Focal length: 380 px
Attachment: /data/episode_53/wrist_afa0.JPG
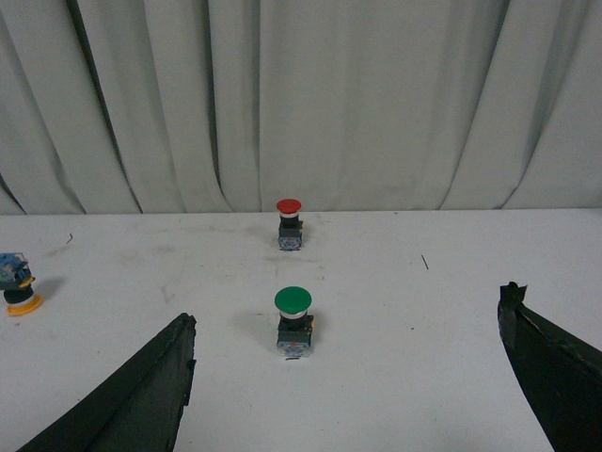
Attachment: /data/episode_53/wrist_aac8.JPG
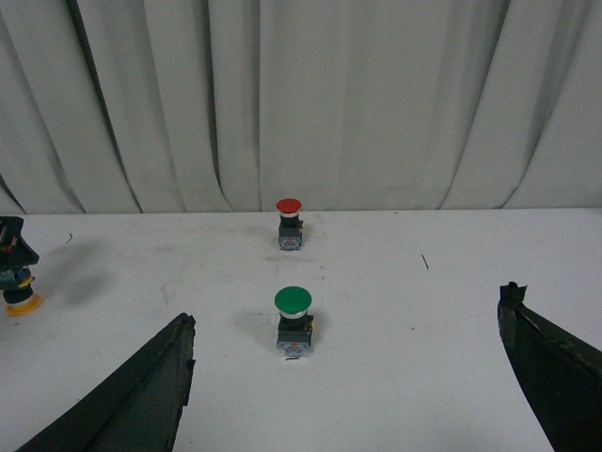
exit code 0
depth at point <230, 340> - 43.8 centimeters
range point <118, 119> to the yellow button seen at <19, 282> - 27.7 centimeters
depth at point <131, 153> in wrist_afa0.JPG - 62.4 centimeters
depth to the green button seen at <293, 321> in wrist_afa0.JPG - 38.5 centimeters
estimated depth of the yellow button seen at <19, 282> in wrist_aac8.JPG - 45.4 centimeters
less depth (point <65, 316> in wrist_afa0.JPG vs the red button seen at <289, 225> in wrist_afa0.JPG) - point <65, 316> in wrist_afa0.JPG
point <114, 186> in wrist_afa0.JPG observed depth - 66.8 centimeters
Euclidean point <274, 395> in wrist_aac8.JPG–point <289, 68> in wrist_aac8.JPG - 43.2 centimeters
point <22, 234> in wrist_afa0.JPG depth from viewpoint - 65.4 centimeters
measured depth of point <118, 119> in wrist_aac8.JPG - 58.3 centimeters
